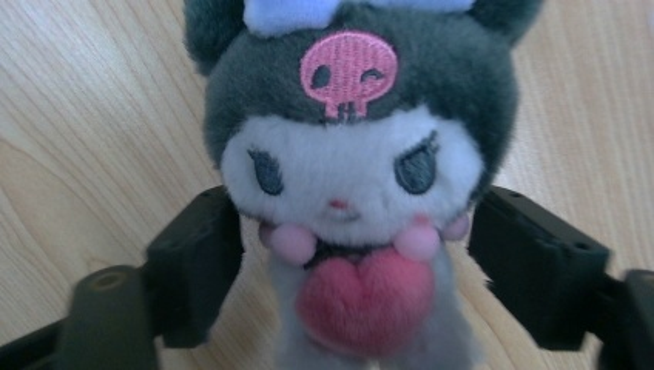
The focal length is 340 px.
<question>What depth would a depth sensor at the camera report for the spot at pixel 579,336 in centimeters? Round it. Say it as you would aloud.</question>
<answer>seven centimetres</answer>
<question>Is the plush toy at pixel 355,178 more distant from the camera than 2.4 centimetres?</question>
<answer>yes</answer>
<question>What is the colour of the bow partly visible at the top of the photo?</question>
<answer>Light purple-blue</answer>
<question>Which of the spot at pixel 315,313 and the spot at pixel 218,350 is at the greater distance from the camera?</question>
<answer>the spot at pixel 218,350</answer>
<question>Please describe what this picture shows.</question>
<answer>A plush character with a dark hood and a white face holds a heart against its body on a light wood-grain surface, with black gripper fingers on either side.</answer>
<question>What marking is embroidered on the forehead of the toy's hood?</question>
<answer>A winking skull</answer>
